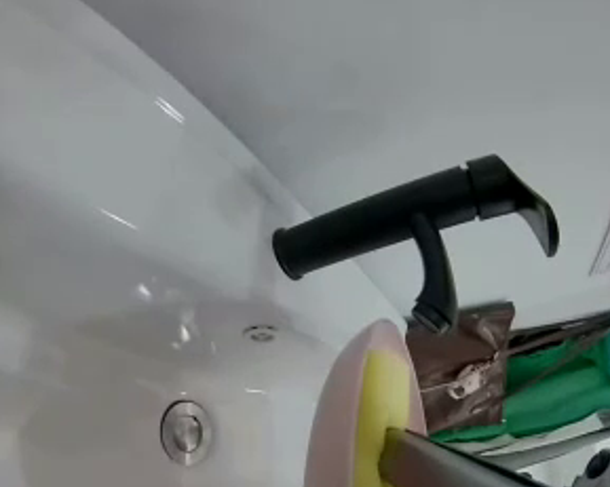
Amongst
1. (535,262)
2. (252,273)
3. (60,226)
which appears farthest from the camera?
(535,262)

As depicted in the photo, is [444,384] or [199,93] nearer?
[199,93]

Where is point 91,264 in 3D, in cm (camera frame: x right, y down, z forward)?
(-12.1, 0.5, 16.9)

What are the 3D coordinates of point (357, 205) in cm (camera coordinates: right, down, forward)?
(3.8, -2.9, 24.2)

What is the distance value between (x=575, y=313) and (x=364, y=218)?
62.5 cm

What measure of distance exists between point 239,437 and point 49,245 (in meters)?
0.26

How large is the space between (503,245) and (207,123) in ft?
1.32

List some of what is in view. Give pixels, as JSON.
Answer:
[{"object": "pink plate", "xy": [326, 429]}]

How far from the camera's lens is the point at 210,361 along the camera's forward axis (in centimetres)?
27.8

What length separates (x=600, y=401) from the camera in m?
0.54

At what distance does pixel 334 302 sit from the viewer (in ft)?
1.10

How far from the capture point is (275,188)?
0.958 ft

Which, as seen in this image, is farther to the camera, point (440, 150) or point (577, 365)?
point (577, 365)

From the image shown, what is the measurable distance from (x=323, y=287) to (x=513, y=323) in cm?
50.4

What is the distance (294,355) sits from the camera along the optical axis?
30.3 cm

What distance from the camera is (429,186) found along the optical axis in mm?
218

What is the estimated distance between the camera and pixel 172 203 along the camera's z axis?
19.3cm

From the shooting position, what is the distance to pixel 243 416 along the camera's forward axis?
31.0 cm
